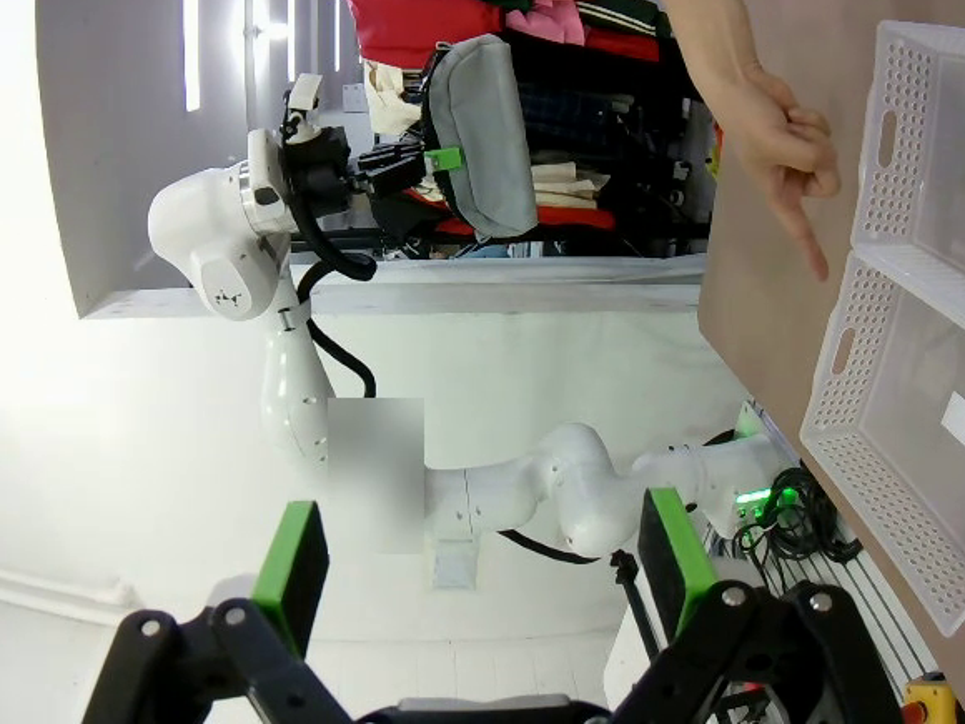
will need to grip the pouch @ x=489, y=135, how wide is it 0.087 m, roughly.
